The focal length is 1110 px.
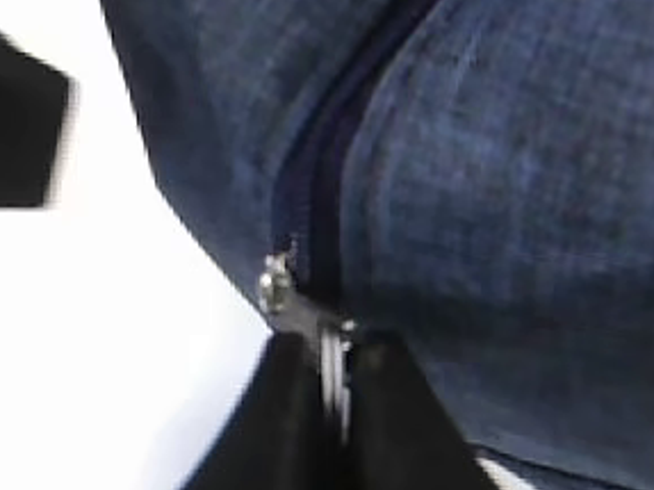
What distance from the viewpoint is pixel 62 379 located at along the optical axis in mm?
394

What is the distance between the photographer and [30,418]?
1.294ft

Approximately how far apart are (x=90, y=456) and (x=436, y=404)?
29.4 cm

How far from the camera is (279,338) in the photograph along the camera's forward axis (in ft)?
0.375

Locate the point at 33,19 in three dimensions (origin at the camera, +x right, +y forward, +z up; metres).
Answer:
(-0.124, 0.470, 0.096)

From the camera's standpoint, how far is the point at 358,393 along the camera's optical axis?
0.335 ft

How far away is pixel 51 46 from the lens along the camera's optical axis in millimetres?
459

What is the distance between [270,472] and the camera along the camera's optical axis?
0.089 m

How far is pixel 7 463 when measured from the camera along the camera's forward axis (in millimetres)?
392

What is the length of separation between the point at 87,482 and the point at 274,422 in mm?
292

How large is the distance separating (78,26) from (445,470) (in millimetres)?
397

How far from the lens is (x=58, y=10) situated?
465 millimetres

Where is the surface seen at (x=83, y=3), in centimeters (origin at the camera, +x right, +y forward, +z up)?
(-10.1, 45.8, 10.0)

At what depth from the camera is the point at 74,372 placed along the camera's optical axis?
1.288 feet

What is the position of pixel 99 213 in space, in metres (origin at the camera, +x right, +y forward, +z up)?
(-0.084, 0.414, 0.012)
